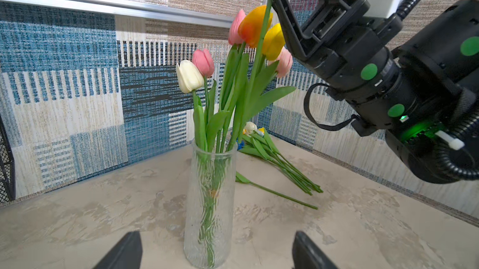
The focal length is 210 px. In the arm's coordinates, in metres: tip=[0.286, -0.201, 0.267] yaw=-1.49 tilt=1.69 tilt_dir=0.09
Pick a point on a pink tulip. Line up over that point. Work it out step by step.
Pink tulip: at (202, 60)
Where the gripper would land: below the image
Gap right in the image: about -0.018 m
Gap up in the image: about 0.242 m
Image right, in the arm's axes = (cos(yaw), sin(yaw)) = (cos(-1.49), sin(-1.49)) = (0.081, -0.997)
Image up, in the arm's axes = (-sin(yaw), cos(yaw)) = (0.997, 0.081)
Move = gap right * image right + gap up * image up = -0.018 * (0.081, -0.997) + 0.242 * (0.997, 0.081) = (0.240, 0.038) m
Goal = tip + move = (0.286, -0.201) + (0.240, 0.038) = (0.526, -0.163) m
Distance to move = sqrt(0.240^2 + 0.038^2) = 0.243 m
Lined up to begin with (within 0.02 m)? 0.243 >= 0.02, so no
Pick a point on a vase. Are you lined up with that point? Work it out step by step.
Vase: at (211, 193)
Where the gripper would land: below the image
Gap right in the image: about 0.002 m
Gap up in the image: about 0.176 m
Image right, in the arm's axes = (cos(yaw), sin(yaw)) = (cos(-1.49), sin(-1.49)) = (0.081, -0.997)
Image up, in the arm's axes = (-sin(yaw), cos(yaw)) = (0.997, 0.081)
Move = gap right * image right + gap up * image up = 0.002 * (0.081, -0.997) + 0.176 * (0.997, 0.081) = (0.176, 0.012) m
Goal = tip + move = (0.286, -0.201) + (0.176, 0.012) = (0.462, -0.189) m
Distance to move = sqrt(0.176^2 + 0.012^2) = 0.176 m
Lined up (within 0.02 m)? 0.176 >= 0.02, so no
